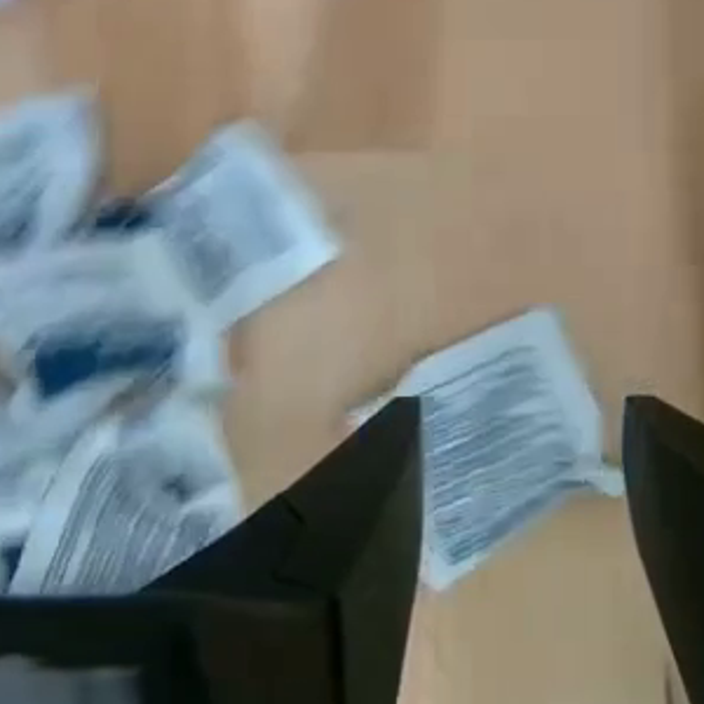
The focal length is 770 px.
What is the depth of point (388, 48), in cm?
16.9
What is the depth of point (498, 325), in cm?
16.9
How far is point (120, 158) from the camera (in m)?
0.166
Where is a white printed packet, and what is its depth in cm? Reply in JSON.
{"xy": [510, 437], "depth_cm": 16.7}
